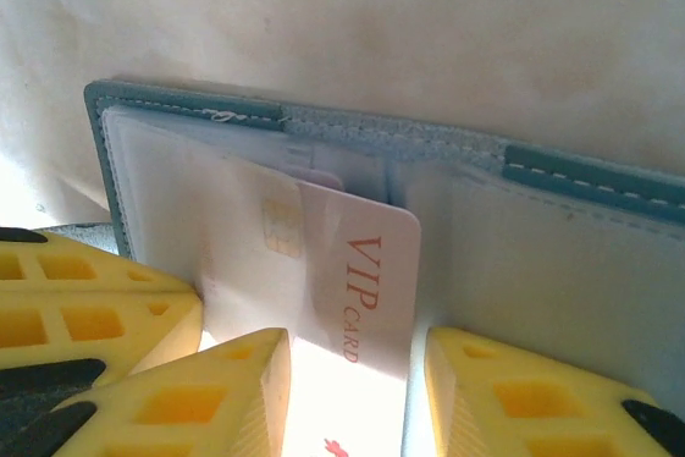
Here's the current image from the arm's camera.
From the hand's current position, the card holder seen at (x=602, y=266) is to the right.
